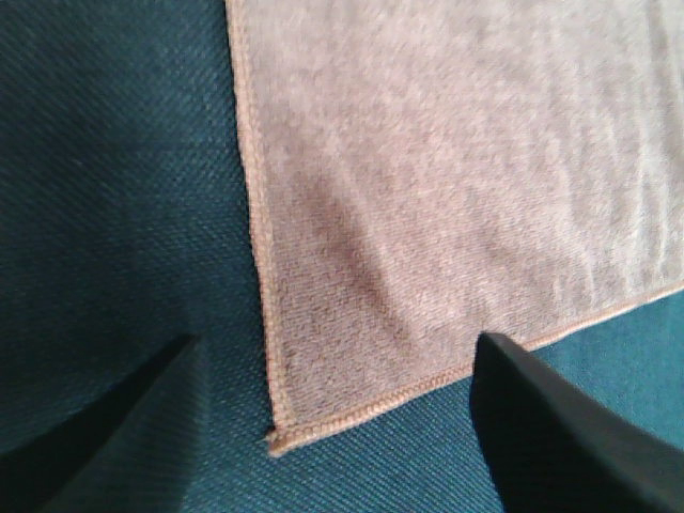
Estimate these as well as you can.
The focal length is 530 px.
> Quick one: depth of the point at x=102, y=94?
122 millimeters.
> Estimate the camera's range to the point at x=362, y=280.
169 millimeters.
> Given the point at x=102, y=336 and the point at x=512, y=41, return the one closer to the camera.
The point at x=102, y=336.
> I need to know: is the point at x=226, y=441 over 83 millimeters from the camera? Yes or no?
Yes.
